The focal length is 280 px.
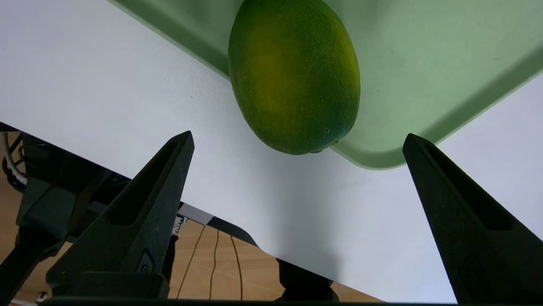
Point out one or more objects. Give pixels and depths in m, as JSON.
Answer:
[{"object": "green citrus fruit", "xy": [295, 76], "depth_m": 0.115}]

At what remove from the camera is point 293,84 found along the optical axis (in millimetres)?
117

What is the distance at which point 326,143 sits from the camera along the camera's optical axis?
0.139 meters

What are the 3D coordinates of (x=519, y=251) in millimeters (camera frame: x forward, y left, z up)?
(66, -59, -23)

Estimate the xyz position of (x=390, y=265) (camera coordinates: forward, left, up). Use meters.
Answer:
(0.334, -0.142, -0.136)

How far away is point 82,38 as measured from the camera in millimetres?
165

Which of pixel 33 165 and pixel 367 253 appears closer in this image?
pixel 367 253

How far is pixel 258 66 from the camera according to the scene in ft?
0.383

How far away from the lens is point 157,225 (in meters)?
0.083

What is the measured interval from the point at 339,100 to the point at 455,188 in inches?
2.30

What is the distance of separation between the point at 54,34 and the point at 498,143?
0.316 m

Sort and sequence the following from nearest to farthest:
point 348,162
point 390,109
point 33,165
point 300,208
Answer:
point 390,109 < point 348,162 < point 300,208 < point 33,165

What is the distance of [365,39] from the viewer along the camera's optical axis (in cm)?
16.2

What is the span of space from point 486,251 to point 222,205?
0.224 metres

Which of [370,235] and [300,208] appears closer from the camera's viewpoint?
[300,208]

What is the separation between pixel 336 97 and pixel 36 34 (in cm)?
18.2

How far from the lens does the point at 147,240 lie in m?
0.076

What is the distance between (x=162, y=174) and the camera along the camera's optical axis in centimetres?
9.0
